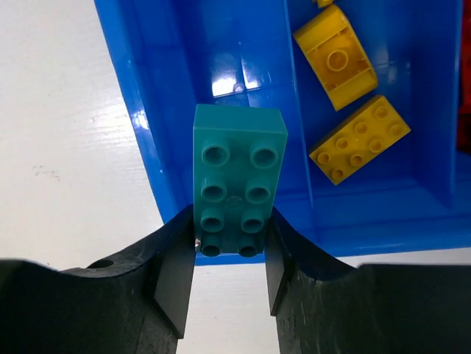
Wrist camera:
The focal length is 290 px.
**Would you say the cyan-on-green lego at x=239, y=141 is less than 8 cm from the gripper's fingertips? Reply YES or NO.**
YES

